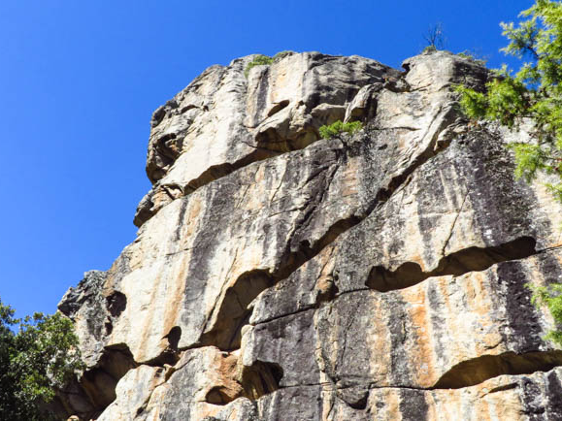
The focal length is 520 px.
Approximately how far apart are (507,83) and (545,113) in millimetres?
1548

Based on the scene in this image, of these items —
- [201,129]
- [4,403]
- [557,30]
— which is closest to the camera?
[557,30]

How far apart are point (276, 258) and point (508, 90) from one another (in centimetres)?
909

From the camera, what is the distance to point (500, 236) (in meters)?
13.8

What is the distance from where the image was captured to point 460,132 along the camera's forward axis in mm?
17405

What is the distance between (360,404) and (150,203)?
15.2m

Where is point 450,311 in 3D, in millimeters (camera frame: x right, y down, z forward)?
(4446, 2655, 13582)

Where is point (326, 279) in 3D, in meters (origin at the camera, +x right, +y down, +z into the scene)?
(1.44, 2.20, 16.43)

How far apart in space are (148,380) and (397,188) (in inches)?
437

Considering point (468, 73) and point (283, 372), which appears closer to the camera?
point (283, 372)

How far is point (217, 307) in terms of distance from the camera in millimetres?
18444

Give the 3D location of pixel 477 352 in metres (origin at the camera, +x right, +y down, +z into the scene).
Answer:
(4.78, 3.47, 12.65)

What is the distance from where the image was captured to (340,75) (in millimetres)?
23977

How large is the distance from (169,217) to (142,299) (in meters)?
3.95

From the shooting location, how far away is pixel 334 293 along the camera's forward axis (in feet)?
53.0

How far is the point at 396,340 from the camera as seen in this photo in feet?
45.9

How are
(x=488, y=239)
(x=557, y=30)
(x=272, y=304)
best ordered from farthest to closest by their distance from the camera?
1. (x=272, y=304)
2. (x=488, y=239)
3. (x=557, y=30)

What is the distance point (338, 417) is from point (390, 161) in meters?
8.80

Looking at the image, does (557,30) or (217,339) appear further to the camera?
(217,339)

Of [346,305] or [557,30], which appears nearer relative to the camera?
[557,30]

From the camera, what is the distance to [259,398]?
636 inches

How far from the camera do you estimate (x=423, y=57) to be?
891 inches

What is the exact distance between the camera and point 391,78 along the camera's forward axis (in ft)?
81.6
